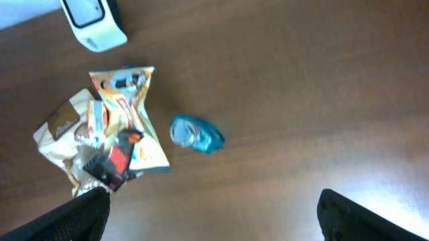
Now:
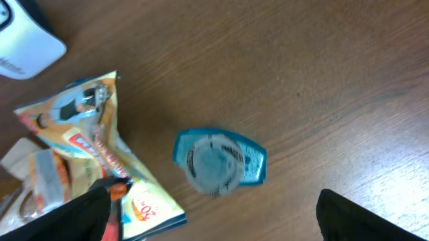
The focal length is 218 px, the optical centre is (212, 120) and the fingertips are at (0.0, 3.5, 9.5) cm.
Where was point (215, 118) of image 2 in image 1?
[206, 114]
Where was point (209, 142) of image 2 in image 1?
[183, 124]
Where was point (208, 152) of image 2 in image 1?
[182, 128]
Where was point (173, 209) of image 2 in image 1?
[163, 161]
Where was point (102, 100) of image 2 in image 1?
[141, 82]
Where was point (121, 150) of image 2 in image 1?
[143, 115]
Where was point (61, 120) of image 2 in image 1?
[115, 87]
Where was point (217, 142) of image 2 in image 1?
[186, 125]
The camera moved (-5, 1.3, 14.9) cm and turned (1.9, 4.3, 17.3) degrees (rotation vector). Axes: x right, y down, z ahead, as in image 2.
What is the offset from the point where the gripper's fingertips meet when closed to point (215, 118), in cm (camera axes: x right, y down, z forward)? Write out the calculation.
Same point in image 1: (206, 114)
Lens distortion: small
With the camera's turn undone = (206, 114) rotated by (-1.9, -4.3, -17.3) degrees = (189, 126)
Disparity in x = 189 - 215 = -26 px
Pixels from centre = 189 - 212 = -23 px
Depth = (focal length · move right - pixels from centre · move ahead) / disparity = (218 · (-5) - (-23) · 14.9) / (-26) = (-1090 - (-342.7)) / (-26) = -747.3 / (-26) = 28.7 cm
Right of the camera = (x - centre x) · depth / focal length = (215 - 212) · 28.7 / 218 = 0.4 cm
Down from the camera = (y - centre y) · depth / focal length = (118 - 120) · 28.7 / 218 = -0.3 cm
Offset = (right, down, depth) - fingertips = (0.4, -0.3, 28.7) - (0.0, 3.5, 9.5) = (0.4, -3.8, 19.2) cm
Between the fingers? no
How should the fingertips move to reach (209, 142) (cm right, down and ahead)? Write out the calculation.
Same point in image 1: (183, 124)
Lens distortion: small
With the camera's turn undone = (183, 124) rotated by (-1.9, -4.3, -17.3) degrees = (170, 142)
Disparity in x = 170 - 209 = -39 px
Pixels from centre = 170 - 212 = -42 px
Depth = (focal length · move right - pixels from centre · move ahead) / disparity = (218 · (-5) - (-42) · 14.9) / (-39) = (-1090 - (-625.8)) / (-39) = -464.2 / (-39) = 11.9 cm
Right of the camera = (x - centre x) · depth / focal length = (209 - 212) · 11.9 / 218 = -0.2 cm
Down from the camera = (y - centre y) · depth / focal length = (142 - 120) · 11.9 / 218 = 1.2 cm
Offset = (right, down, depth) - fingertips = (-0.2, 1.2, 11.9) - (0.0, 3.5, 9.5) = (-0.2, -2.3, 2.4) cm
Between the fingers? no
